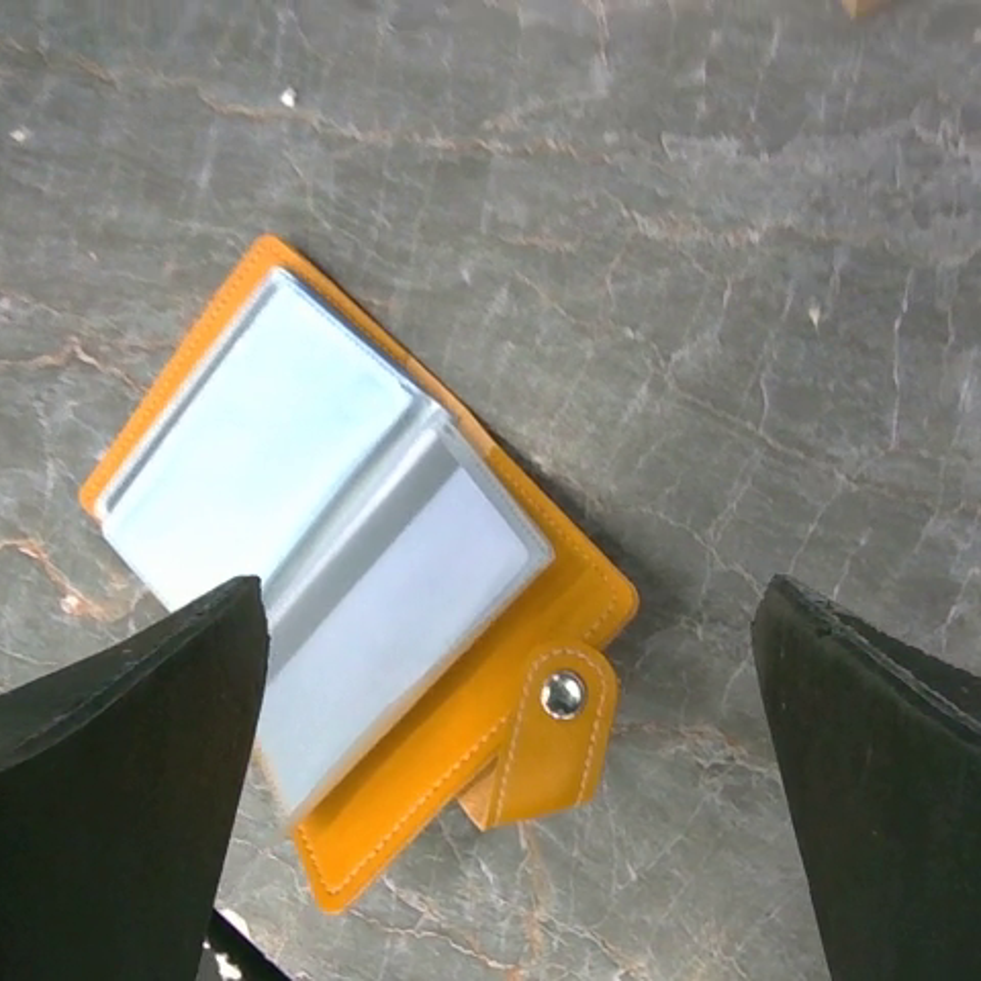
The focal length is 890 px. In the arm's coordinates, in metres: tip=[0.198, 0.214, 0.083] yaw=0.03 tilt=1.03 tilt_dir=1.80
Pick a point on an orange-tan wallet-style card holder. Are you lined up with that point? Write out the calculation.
Orange-tan wallet-style card holder: pixel (483, 746)
Spot straight below the gripper: (579, 592)
Error right in the image ≈ -0.021 m
Error up in the image ≈ -0.034 m
Image right, in the arm's axes = (cos(yaw), sin(yaw)) = (cos(0.03), sin(0.03)) = (1.000, 0.030)
Image up, in the arm's axes = (-sin(yaw), cos(yaw)) = (-0.030, 1.000)
Move = error right × image right + error up × image up = -0.021 × (1.000, 0.030) + (-0.034) × (-0.030, 1.000) = (-0.020, -0.035) m
Goal = tip + move = (0.198, 0.214) + (-0.020, -0.035) = (0.178, 0.179) m
Length of the move = √((-0.020)² + (-0.035)²) = 0.040 m
Lined up (within 0.02 m)? 0.040 ≥ 0.02, so no
